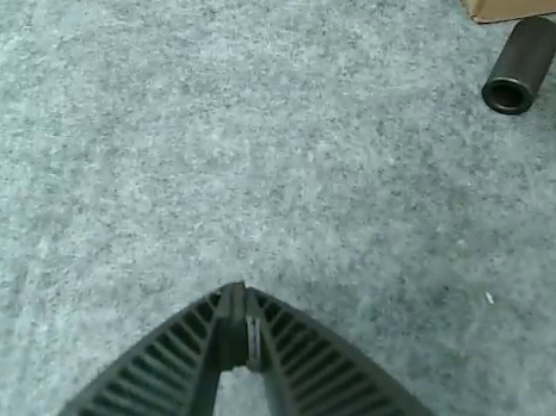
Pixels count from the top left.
Operator: How long would a straight line from point (292, 138) to the corner sleeve at (520, 64) be (centimetres)?
Robot: 8.5
Operator: Camera distance of the corner sleeve at (520, 64) (centimetres)?
Robot: 19.3
Operator: Can you tell me whether point (276, 383) or point (461, 359) is closer to the camera?
Robot: point (276, 383)
Operator: How far is point (292, 138) from where the picture was taken (centimetres)?
Robot: 19.7
Operator: I'm wondering how far point (465, 254) is from point (461, 359). Give it in centimetres.
Robot: 3.4
Operator: Quick one: depth of point (527, 196) (centimetres)?
Robot: 18.8
Operator: does point (465, 254) exceed 40 centimeters in distance from the camera
Robot: Nope.
Operator: Taking depth into account, what's the distance between point (344, 154) and point (131, 163) (centimetres)?
Robot: 7.6
